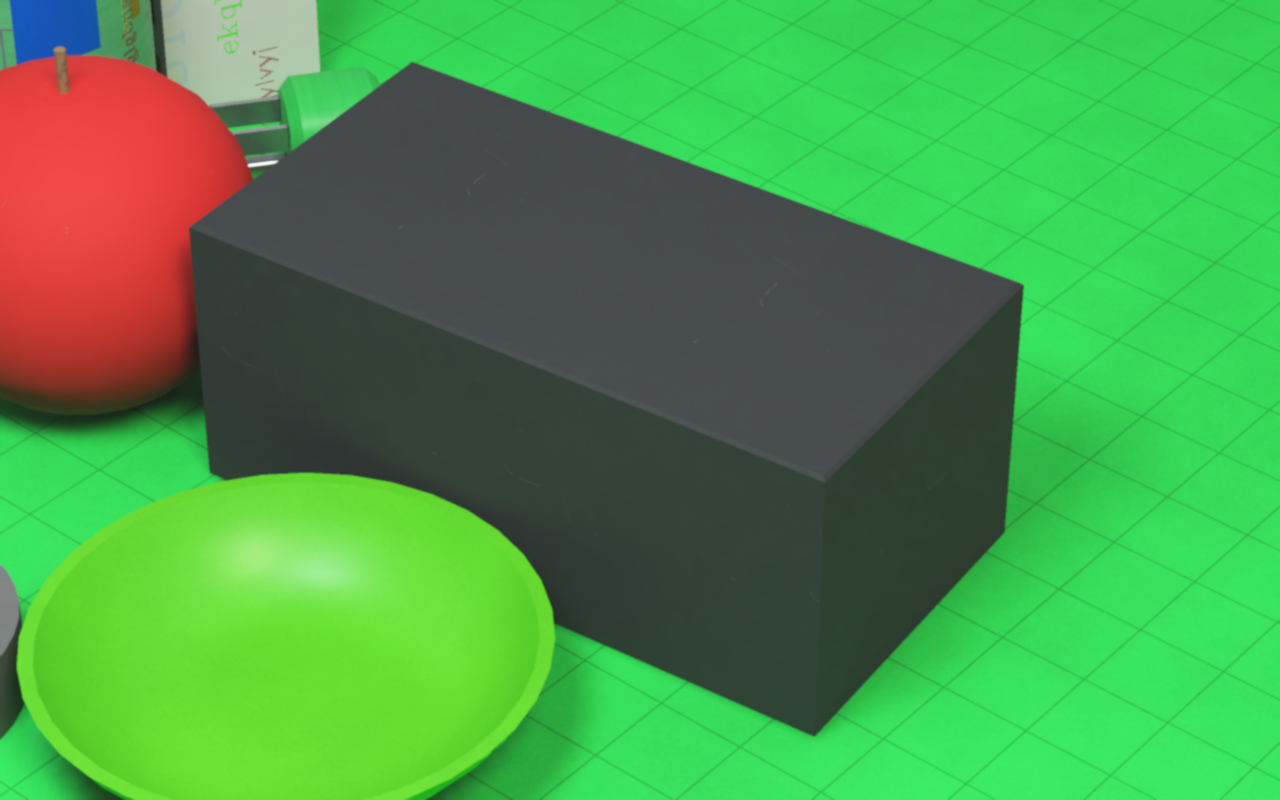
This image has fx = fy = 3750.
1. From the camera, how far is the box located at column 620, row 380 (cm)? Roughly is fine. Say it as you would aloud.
Seventy-two centimetres.
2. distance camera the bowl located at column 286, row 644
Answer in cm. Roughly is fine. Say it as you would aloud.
Seventy-six centimetres.
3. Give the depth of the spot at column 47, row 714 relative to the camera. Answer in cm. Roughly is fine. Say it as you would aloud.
Seventy-one centimetres.
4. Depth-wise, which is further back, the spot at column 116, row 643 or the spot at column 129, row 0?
The spot at column 129, row 0.
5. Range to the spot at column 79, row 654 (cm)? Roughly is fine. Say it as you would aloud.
Seventy-four centimetres.
